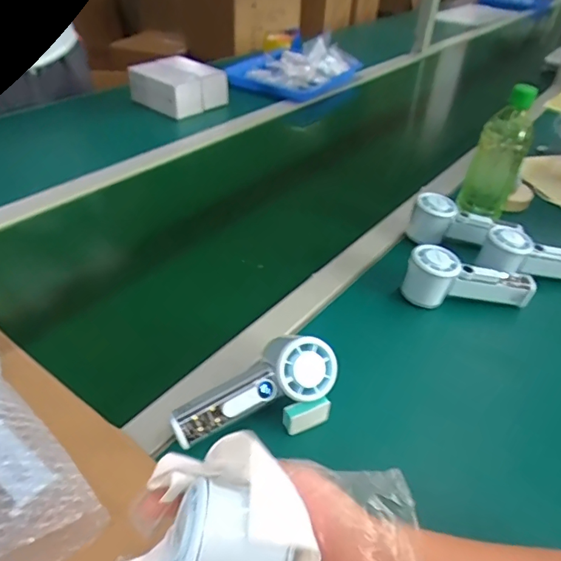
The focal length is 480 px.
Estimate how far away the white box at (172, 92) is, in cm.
107.4
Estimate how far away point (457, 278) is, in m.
0.562
